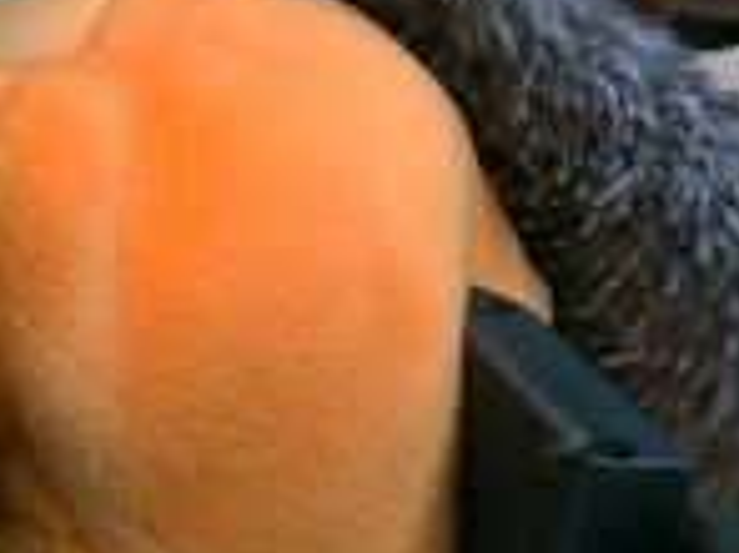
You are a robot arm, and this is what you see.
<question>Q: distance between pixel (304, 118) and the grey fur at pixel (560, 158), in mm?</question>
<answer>about 53 millimetres</answer>
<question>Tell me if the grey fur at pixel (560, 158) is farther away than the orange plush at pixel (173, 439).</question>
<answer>yes</answer>
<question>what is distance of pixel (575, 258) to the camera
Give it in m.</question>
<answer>about 0.133 metres</answer>
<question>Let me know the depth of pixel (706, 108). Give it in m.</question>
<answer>about 0.133 metres</answer>
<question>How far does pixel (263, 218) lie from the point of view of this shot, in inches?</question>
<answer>about 3.1 inches</answer>
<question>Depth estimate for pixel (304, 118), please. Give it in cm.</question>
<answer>about 8.3 centimetres</answer>
